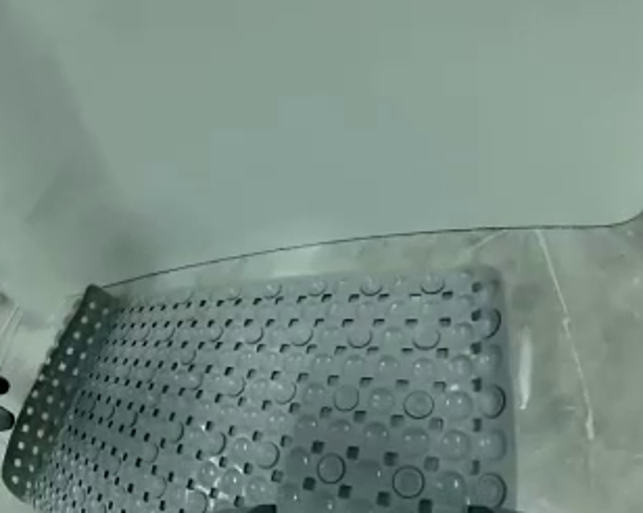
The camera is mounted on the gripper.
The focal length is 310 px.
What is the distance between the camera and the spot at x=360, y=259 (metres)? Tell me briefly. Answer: Around 0.327 m.
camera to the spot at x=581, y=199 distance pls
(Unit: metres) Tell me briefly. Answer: Roughly 0.239 m from the viewpoint.
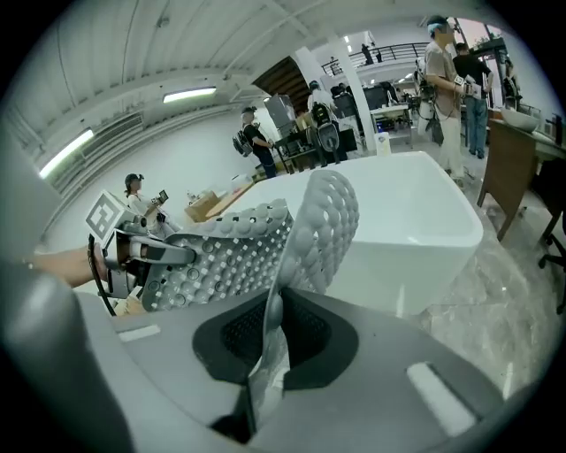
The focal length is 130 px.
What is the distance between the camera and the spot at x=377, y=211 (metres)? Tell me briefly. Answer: Around 0.395 m.
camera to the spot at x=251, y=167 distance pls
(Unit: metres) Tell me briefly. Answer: Roughly 4.259 m from the viewpoint.
